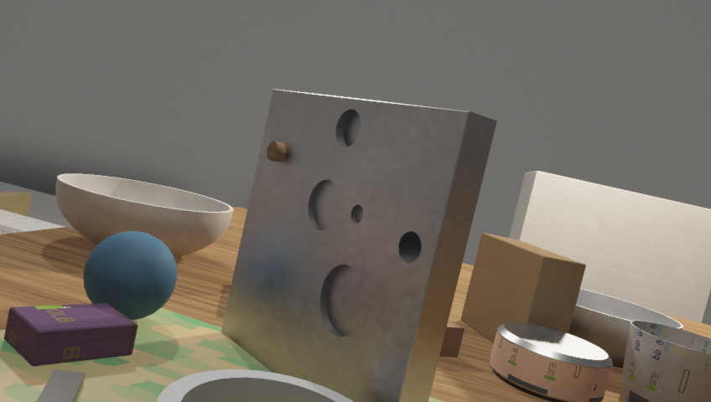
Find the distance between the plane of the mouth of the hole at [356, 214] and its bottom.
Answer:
Approximately 0.3 cm.
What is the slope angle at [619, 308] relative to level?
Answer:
Approximately 80°.
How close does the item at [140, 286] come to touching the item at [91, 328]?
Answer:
Approximately 0.7 cm.
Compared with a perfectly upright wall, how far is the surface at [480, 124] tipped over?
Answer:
Approximately 0°.
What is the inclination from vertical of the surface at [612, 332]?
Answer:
Approximately 14°.
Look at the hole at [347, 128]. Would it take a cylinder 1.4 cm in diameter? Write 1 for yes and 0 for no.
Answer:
1
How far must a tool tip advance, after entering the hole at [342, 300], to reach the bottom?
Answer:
Approximately 0.4 cm.
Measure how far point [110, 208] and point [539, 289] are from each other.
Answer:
Approximately 36.5 cm.
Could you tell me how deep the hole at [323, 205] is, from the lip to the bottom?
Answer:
Approximately 0.4 cm.
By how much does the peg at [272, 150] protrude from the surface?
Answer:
Approximately 0.6 cm.
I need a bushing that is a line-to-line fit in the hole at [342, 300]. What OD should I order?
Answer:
Approximately 3.8 cm.
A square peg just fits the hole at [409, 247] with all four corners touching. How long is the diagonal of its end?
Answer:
Approximately 1.5 cm.
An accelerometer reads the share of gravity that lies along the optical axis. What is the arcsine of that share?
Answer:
Approximately 4°.
